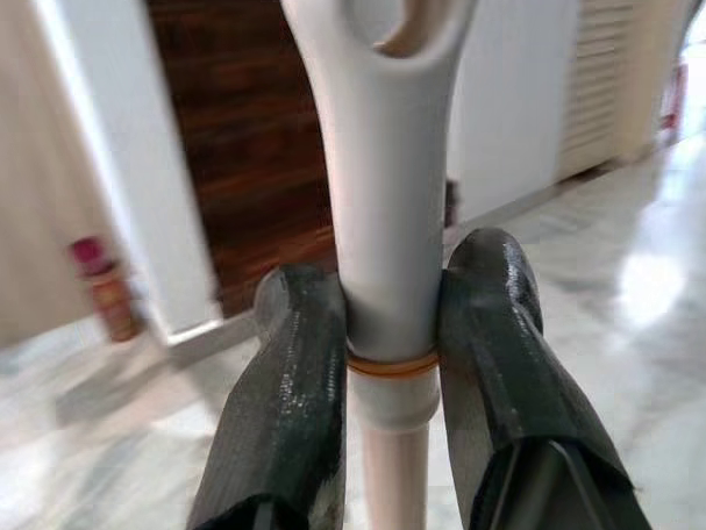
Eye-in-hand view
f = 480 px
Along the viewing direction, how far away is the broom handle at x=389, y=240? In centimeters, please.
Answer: 8.2
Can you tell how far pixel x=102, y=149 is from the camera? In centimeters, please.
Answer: 97.7
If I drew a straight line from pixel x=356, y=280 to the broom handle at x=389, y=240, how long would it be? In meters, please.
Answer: 0.011
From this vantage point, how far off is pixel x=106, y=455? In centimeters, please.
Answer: 104.2
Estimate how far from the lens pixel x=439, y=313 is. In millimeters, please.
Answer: 95
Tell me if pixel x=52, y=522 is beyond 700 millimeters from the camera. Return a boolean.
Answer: true
